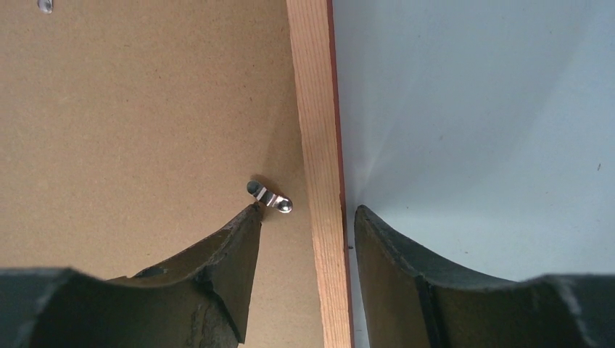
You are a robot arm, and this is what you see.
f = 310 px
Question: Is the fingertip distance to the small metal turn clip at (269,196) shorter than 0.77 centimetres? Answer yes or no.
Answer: No.

